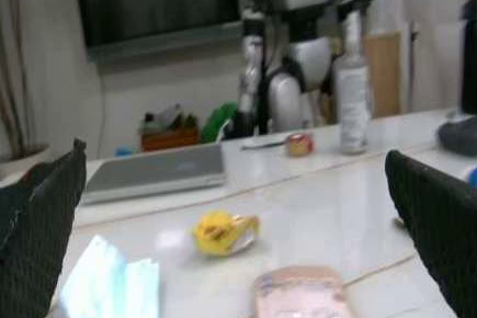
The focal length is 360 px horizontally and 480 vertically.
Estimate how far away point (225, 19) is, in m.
2.401
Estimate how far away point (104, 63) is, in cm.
261.1
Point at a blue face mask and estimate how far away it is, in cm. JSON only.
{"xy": [110, 294], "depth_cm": 45.8}
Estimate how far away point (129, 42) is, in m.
2.434
